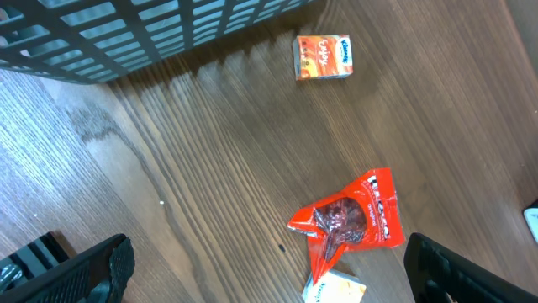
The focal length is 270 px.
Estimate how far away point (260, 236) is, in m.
0.36
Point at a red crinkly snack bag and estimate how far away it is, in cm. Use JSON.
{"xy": [350, 222], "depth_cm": 34.3}
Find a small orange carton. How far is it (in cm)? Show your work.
Location: (322, 51)
Opposite edges: (294, 58), (351, 55)
Span in pixels = √((351 - 294)² + (58 - 55)²) = 57 px
Physical span ≈ 7.6 cm
Depth = focal length · physical span / span in pixels = 270 · 7.6 / 57 = 36.0 cm
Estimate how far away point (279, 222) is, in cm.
36.8
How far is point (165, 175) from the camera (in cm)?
33.7
